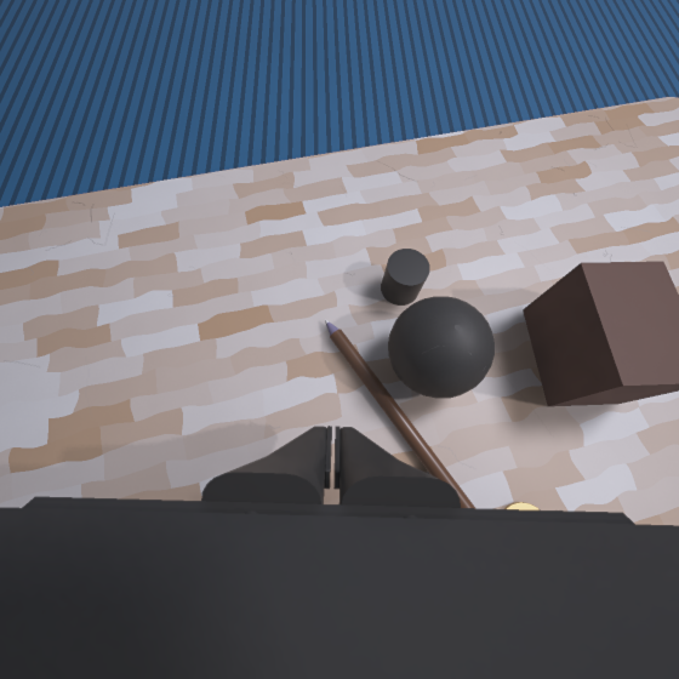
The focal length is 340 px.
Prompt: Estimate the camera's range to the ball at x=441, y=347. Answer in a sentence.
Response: Seen from the camera, the ball at x=441, y=347 lies at a depth of 12.6 centimetres.

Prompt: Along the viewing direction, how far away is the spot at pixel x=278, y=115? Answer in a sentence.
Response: The spot at pixel x=278, y=115 lies at roughly 22.7 centimetres from the camera.

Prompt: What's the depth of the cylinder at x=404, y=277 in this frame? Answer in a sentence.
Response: In this image, the depth of the cylinder at x=404, y=277 is roughly 16.1 centimetres.

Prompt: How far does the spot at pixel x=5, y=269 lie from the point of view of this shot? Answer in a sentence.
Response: From the lens, the spot at pixel x=5, y=269 is about 17.8 centimetres away.

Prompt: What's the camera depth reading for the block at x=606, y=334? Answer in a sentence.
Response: The block at x=606, y=334 has a depth from the camera of 12.8 centimetres.

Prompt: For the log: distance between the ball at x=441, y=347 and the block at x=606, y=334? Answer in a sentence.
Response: The estimated distance from the block at x=606, y=334 to the ball at x=441, y=347 is 6.3 centimetres.

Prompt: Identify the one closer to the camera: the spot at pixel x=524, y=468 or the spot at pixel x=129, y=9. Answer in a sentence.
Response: Comparing how far the spot at pixel x=524, y=468 and the spot at pixel x=129, y=9 are from the camera, the nearer is the spot at pixel x=524, y=468.

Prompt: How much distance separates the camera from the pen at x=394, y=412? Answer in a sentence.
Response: The pen at x=394, y=412 lies at roughly 15.2 centimetres from the camera.

